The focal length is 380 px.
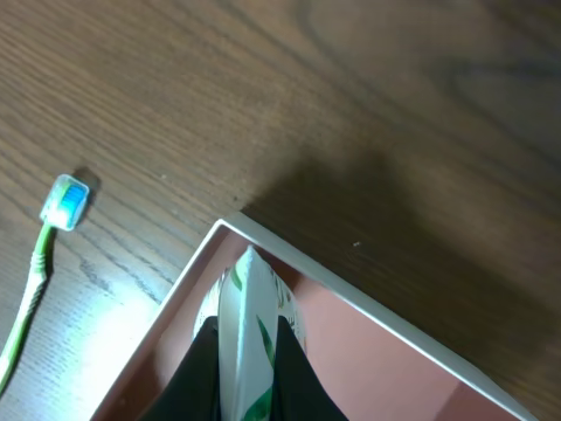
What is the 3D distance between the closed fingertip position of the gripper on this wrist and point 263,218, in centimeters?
17.3

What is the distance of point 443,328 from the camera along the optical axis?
0.27 meters

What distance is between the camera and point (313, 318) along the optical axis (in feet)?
0.87

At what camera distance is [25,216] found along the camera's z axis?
0.26 metres

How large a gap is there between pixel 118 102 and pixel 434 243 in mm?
241

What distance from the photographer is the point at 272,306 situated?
0.08 metres

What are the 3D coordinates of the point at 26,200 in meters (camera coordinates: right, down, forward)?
(-0.188, -0.007, 0.262)

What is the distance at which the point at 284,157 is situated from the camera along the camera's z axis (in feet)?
0.86

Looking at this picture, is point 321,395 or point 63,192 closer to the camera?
point 321,395

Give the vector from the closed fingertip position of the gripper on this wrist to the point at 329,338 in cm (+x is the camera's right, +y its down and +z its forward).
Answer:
(4.2, 5.3, 17.0)

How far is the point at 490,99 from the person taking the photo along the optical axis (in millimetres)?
263

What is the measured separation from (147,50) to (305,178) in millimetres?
143

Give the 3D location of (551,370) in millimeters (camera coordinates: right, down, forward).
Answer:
(179, 106, 270)

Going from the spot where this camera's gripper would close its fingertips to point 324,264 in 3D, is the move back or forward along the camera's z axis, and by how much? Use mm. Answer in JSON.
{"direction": "forward", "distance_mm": 172}

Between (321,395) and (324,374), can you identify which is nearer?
(321,395)

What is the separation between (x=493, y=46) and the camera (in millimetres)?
262

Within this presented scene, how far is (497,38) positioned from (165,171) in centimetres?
23.9

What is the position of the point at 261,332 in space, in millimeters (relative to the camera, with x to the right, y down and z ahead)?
(-4, 25, 77)

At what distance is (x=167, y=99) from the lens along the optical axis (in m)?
0.26

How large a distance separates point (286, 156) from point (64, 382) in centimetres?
23.4

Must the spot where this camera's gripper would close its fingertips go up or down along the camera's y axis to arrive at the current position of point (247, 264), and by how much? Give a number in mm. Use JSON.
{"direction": "up", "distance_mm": 22}

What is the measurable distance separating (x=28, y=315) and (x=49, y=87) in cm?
16.9

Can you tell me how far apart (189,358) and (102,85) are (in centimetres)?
24.8

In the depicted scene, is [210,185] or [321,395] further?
[210,185]

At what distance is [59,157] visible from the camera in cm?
26.1
